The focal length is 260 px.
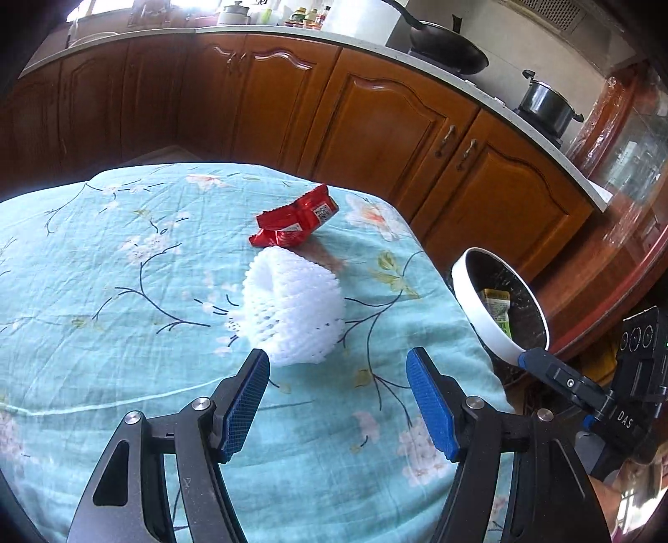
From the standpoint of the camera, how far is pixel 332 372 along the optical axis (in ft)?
0.638

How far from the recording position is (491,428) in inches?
2.38

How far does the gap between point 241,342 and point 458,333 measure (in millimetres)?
221

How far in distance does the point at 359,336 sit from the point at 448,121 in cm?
67.6

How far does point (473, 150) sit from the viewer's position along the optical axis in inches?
22.84

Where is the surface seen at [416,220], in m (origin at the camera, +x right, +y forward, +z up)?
(0.257, 0.800, 0.216)

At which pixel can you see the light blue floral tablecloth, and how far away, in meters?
[125,271], 0.175 meters

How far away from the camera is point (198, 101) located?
2.881ft

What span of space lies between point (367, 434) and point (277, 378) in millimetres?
79

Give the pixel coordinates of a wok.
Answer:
(450,46)

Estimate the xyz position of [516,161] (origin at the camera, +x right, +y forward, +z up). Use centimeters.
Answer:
(49.9, 53.0, 35.1)

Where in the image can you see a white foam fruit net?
(292, 309)

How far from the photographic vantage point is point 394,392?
7.85 inches

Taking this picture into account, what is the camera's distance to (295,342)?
15.2cm

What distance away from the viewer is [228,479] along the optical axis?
0.384ft

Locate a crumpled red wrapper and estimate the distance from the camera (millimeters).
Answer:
(294,221), 219 millimeters

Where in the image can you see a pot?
[542, 104]

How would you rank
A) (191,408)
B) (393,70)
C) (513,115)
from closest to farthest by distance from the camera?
(191,408)
(513,115)
(393,70)

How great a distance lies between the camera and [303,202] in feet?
0.739

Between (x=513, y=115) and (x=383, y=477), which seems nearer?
(x=383, y=477)

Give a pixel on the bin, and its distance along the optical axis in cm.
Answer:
(484, 313), 27.3 cm

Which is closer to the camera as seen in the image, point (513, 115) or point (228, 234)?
point (228, 234)

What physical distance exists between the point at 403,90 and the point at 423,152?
203mm
